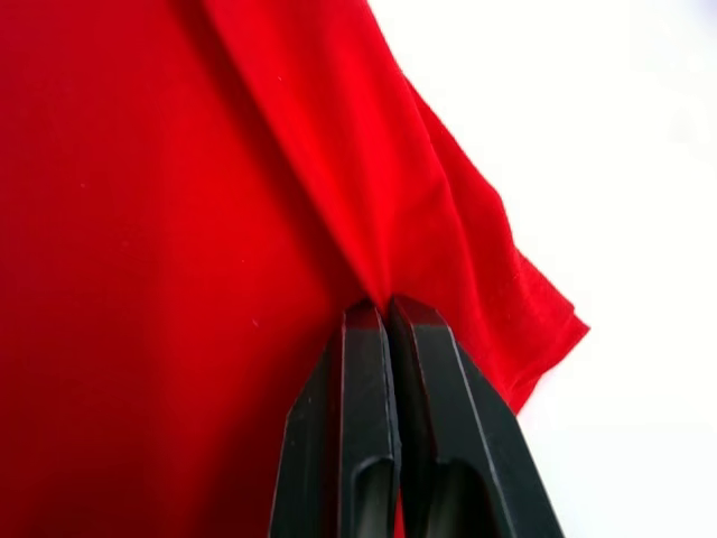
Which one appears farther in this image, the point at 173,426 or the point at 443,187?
the point at 443,187

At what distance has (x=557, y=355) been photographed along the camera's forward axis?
0.364 ft

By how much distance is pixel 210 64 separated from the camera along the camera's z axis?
3.84 inches

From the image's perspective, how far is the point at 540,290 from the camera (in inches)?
4.49

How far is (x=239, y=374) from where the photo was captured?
0.286ft

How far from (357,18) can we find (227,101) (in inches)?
1.63

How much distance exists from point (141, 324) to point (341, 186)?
0.162 ft

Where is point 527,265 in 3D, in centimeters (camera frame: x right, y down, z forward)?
(4.5, 0.0, 11.6)

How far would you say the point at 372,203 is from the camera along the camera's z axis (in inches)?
3.92

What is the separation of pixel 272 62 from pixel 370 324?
0.065 m

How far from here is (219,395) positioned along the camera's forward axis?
3.32 inches

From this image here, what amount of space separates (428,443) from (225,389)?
0.044 meters

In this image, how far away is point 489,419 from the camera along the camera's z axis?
0.200ft

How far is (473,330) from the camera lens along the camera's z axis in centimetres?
10.3

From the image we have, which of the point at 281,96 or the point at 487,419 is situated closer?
the point at 487,419

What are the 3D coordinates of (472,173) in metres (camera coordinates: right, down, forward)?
(0.030, -0.024, 0.115)

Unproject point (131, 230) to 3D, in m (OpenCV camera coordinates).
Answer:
(-0.044, -0.006, 0.086)

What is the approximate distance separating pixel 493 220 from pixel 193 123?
0.244 ft

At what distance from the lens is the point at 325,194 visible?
9.7 cm

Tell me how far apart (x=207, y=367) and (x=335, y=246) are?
0.118 ft
